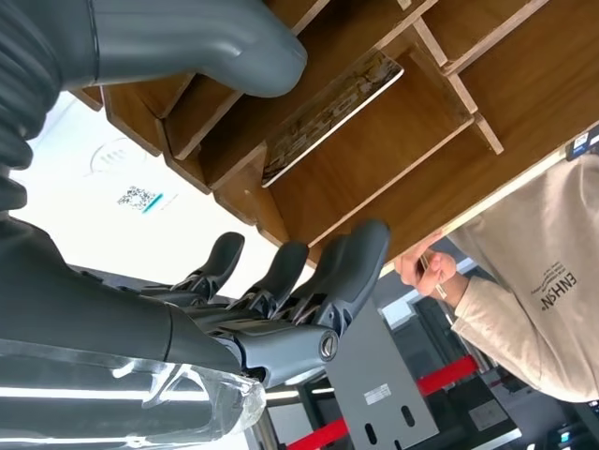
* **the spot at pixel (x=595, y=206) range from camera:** 0.73 m
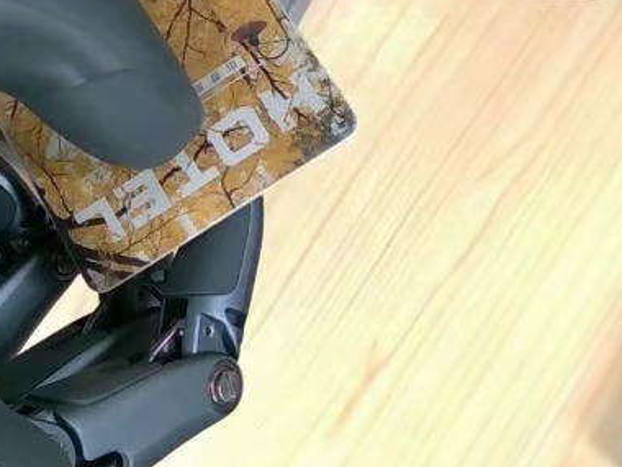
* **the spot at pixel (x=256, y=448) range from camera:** 0.26 m
